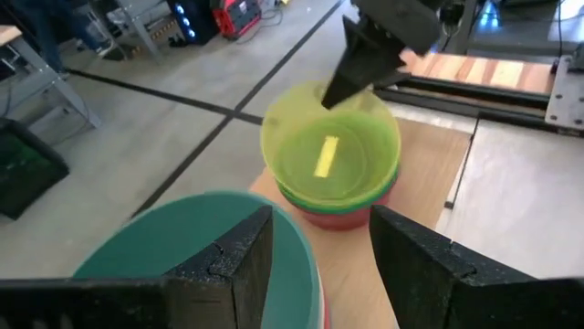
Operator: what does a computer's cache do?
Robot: it keeps recently or often used data somewhere quick to reach so the computer doesn't have to fetch it from slower storage each time.
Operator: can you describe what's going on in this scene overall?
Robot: a gripper's black fingers are reaching in from the bottom of the view, near a teal, rounded container and a yellow-green bowl with a small yellow piece in it. another dark gripper-like shape hangs over the bowl. behind them is a pale tiled floor with dark lines, plus some equipment and metal frames in what looks like a workshop or lab.
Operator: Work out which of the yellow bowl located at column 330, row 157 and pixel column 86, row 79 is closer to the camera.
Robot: The yellow bowl located at column 330, row 157, it seems.
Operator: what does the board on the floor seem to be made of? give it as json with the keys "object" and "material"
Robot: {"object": "board", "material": "wood"}
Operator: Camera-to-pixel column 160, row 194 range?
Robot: Approximately 174.9 centimeters.
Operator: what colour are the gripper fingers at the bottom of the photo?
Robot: they're black.
